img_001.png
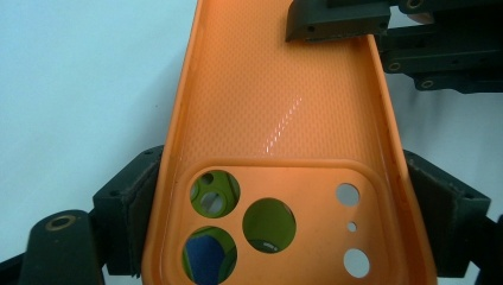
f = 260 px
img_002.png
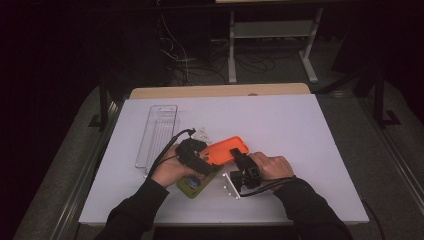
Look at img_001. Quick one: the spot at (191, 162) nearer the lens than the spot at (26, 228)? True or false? true
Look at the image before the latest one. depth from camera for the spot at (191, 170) 8.0 cm
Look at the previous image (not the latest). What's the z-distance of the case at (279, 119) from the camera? 8.5 cm
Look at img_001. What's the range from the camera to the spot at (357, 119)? 8.5 cm
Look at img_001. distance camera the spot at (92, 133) 17.4 cm
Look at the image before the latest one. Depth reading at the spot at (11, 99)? 18.1 cm
